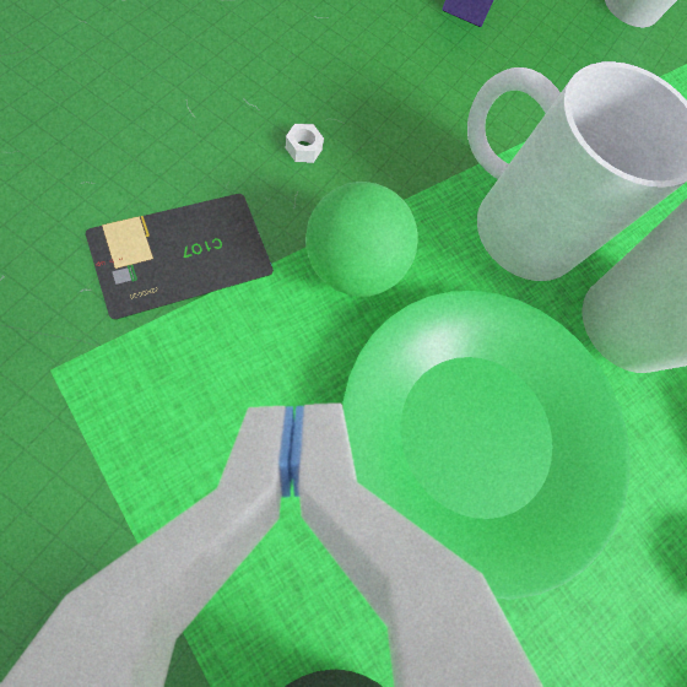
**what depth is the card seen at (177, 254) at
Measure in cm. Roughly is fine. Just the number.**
25

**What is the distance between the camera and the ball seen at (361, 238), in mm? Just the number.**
213

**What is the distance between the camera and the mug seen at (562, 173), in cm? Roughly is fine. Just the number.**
22

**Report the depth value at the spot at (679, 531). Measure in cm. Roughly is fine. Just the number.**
25

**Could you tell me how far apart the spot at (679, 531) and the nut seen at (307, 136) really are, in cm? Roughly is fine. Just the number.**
30

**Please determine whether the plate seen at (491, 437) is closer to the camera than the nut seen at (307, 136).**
Yep

